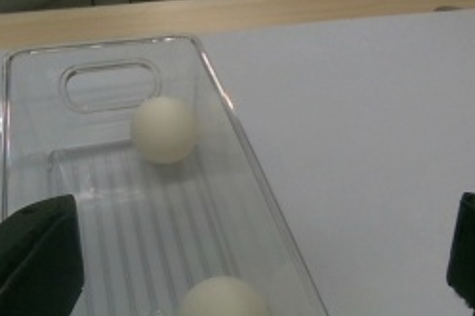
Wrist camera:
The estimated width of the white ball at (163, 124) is 1.5 inches.
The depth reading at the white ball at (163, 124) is 9.3 inches.
